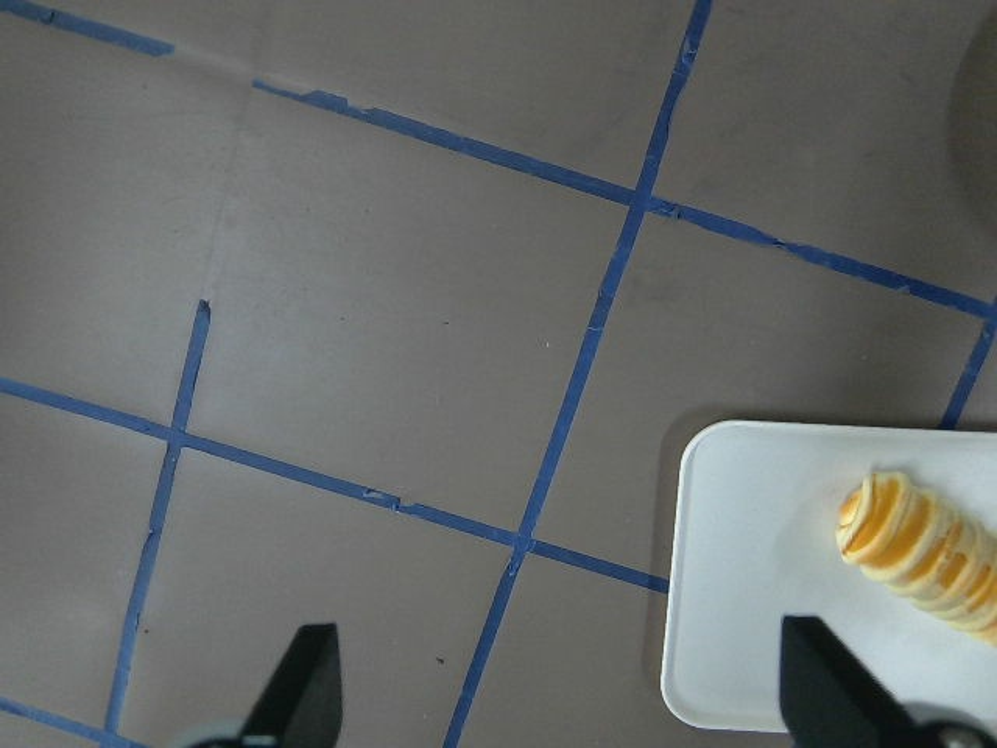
In gripper-forward terms, how far away is the plate at (764,486) from the tips in centimetres?
31.0 centimeters

Is the plate at (764,486) left or right of the robot hand?
Right

